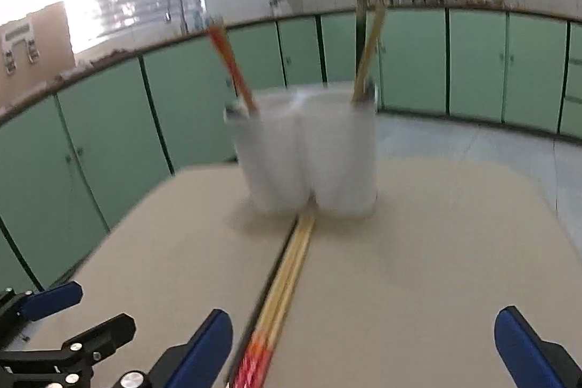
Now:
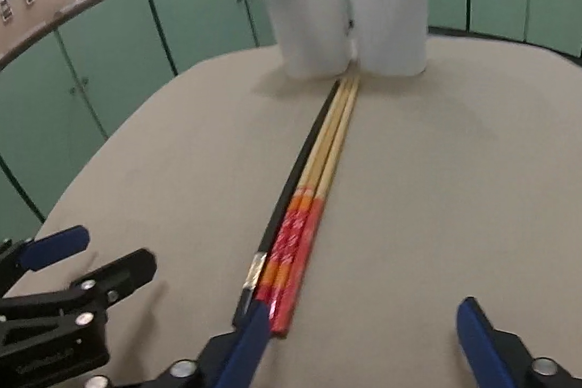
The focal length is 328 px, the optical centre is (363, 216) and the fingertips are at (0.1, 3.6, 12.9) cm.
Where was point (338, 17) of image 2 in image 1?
[295, 165]
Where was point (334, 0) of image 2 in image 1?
[290, 150]
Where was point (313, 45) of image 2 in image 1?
[274, 187]
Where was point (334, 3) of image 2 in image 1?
[291, 153]
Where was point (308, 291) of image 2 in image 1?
out of view
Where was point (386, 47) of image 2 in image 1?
[339, 190]
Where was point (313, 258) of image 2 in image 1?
out of view
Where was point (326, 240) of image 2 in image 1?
[276, 380]
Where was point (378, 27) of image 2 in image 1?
[330, 174]
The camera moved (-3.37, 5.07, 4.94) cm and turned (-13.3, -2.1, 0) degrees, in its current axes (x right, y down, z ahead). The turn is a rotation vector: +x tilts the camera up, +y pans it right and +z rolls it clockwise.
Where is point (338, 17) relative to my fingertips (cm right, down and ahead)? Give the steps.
Match in image 1: (295, 165)
Lens distortion: too large to triangulate
Depth by eye ≈ 25.3 cm
Right of the camera ≈ -2.2 cm
Down from the camera ≈ -17.8 cm
From the fingertips = (right, down, depth) - fingertips = (-2.2, -17.8, 25.3) - (0.1, 3.6, 12.9) = (-2.3, -21.4, 12.4) cm
Between the fingers? no
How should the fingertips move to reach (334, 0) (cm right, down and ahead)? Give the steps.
Match in image 1: (290, 150)
Lens distortion: too large to triangulate
Depth by eye ≈ 23.6 cm
Right of the camera ≈ -2.5 cm
Down from the camera ≈ -18.6 cm
From the fingertips = (right, down, depth) - fingertips = (-2.5, -18.6, 23.6) - (0.1, 3.6, 12.9) = (-2.6, -22.2, 10.7) cm
Between the fingers? no
